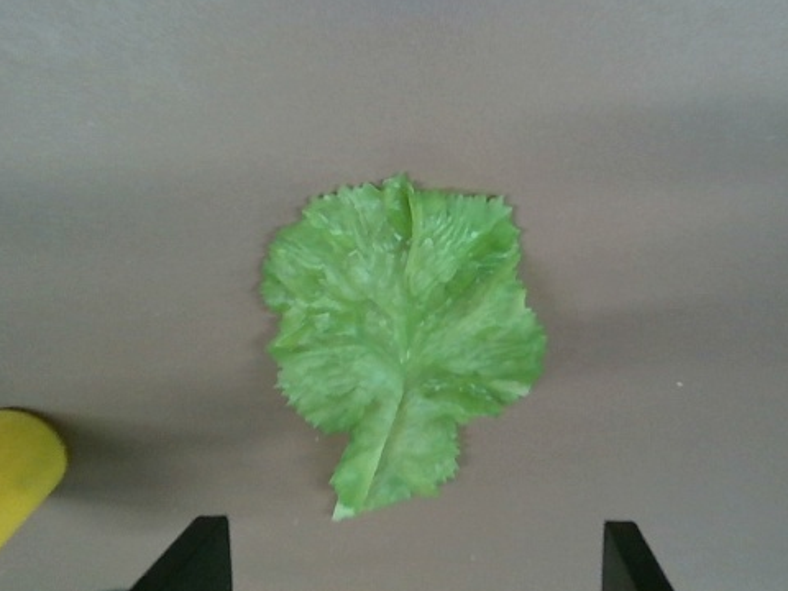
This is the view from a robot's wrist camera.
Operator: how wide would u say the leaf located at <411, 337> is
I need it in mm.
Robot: 105 mm
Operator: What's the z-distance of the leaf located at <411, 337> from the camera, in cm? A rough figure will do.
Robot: 27 cm
